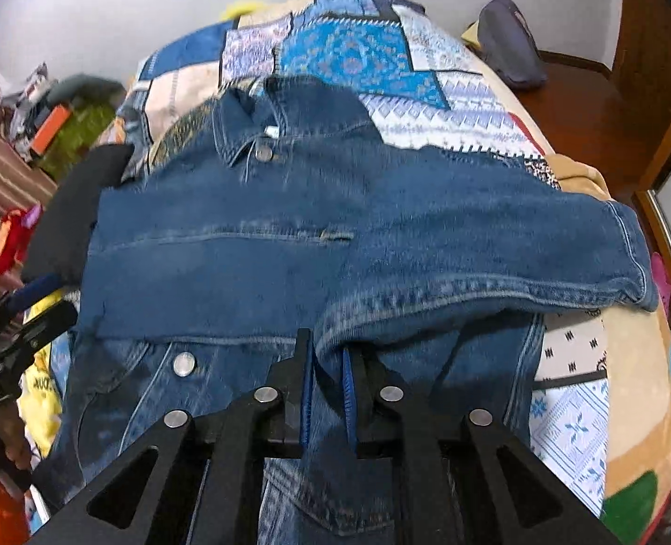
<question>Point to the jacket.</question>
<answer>(x=238, y=257)</answer>
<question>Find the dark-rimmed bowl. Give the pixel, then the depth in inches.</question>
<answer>Not in this picture.</answer>
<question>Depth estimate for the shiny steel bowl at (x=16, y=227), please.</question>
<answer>Shiny steel bowl not found.</answer>
